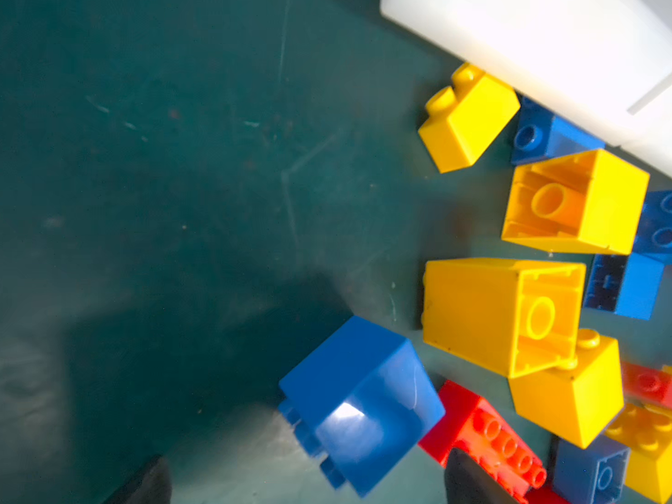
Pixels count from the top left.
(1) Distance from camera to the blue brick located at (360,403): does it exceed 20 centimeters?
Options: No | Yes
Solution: No
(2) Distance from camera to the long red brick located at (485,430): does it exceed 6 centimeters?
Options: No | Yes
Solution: Yes
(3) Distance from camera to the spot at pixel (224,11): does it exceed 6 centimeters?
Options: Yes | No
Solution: Yes
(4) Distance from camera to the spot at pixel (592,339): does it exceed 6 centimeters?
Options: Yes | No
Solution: Yes
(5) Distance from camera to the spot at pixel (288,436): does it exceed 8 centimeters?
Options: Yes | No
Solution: Yes
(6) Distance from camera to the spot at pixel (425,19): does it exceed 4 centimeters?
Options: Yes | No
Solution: Yes
